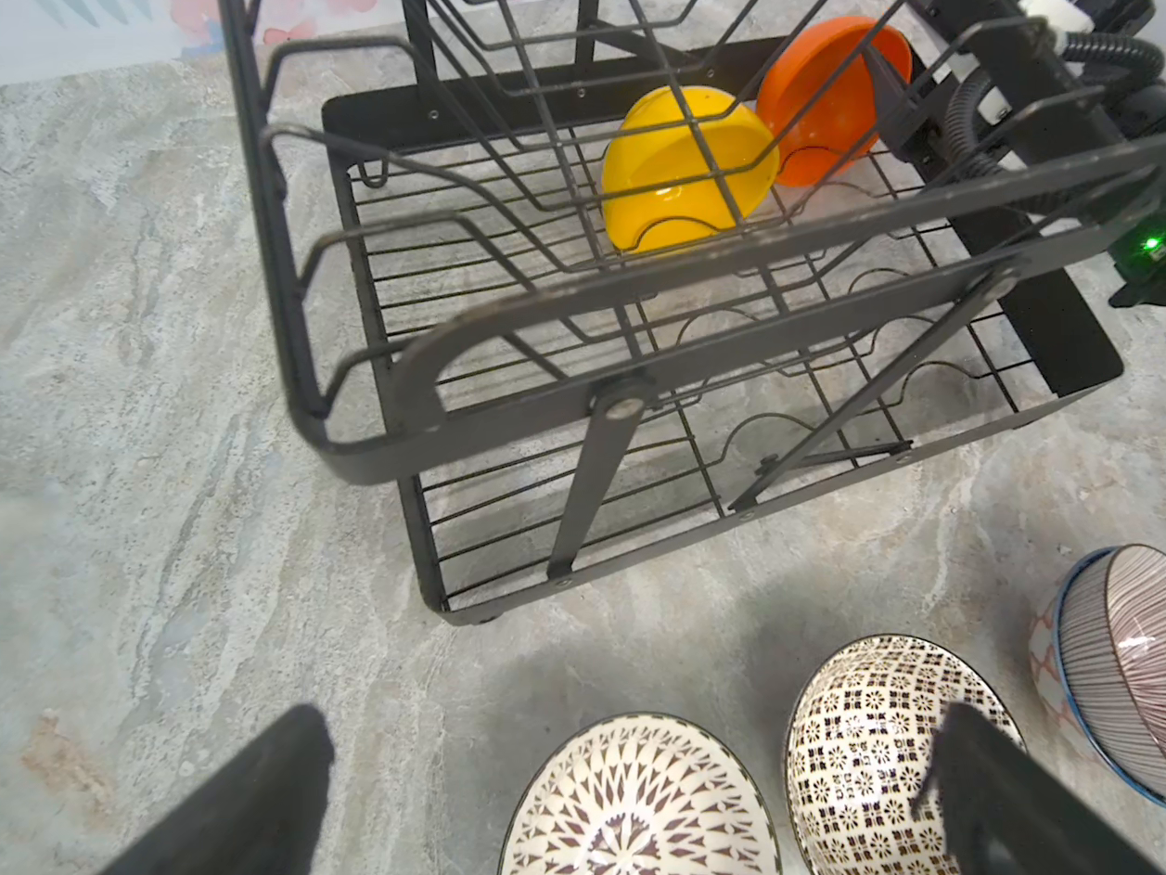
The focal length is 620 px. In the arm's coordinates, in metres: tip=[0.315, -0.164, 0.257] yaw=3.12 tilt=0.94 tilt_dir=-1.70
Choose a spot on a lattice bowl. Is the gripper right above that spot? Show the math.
Lattice bowl: at (634, 822)
Spot straight below the gripper: (554, 724)
Offset right in the image ~ 0.039 m
Offset up in the image ~ -0.039 m
Image right, in the arm's axes = (cos(yaw), sin(yaw)) = (cos(3.12), sin(3.12)) = (-1.000, 0.022)
Image up, in the arm's axes = (-sin(yaw), cos(yaw)) = (-0.022, -1.000)
Move = offset right * image right + offset up * image up = 0.039 * (-1.000, 0.022) + (-0.039) * (-0.022, -1.000) = (-0.038, 0.040) m
Goal = tip + move = (0.315, -0.164) + (-0.038, 0.040) = (0.277, -0.124) m
Length of the move = sqrt((-0.038)**2 + 0.040**2) = 0.055 m
Lined up (within 0.02 m)? 0.055 >= 0.02, so no
